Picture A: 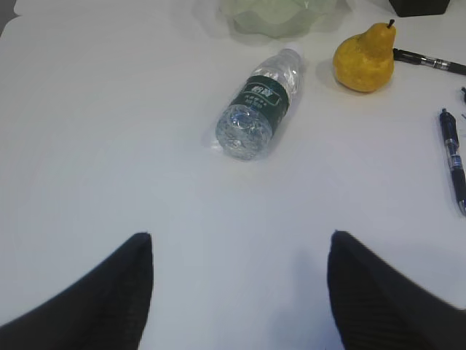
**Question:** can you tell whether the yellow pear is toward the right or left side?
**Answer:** right

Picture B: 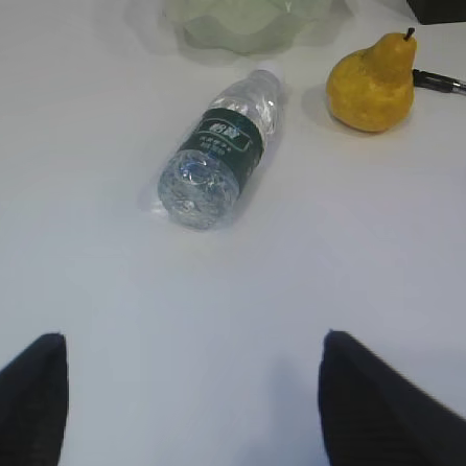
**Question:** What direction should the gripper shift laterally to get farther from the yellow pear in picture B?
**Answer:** left

